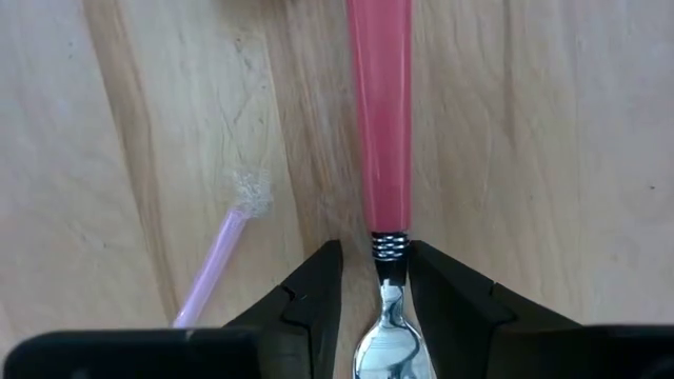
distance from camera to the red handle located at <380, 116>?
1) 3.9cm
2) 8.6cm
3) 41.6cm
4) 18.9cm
2

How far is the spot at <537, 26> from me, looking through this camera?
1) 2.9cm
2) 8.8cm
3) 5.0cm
2

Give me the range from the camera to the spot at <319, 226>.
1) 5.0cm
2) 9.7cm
2

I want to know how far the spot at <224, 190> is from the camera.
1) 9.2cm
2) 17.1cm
1

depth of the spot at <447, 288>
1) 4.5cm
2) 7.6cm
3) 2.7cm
2

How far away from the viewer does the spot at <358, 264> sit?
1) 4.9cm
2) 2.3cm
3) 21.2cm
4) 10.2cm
4

